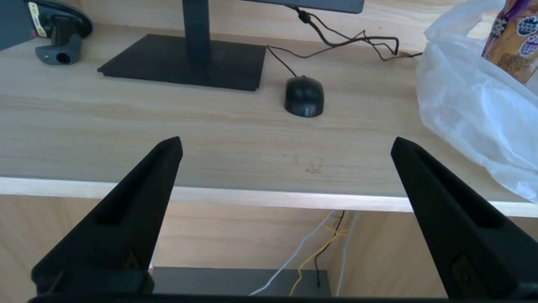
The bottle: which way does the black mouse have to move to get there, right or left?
right
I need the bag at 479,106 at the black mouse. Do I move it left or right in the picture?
left
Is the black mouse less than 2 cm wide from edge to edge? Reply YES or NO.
NO
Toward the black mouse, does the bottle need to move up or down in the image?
down
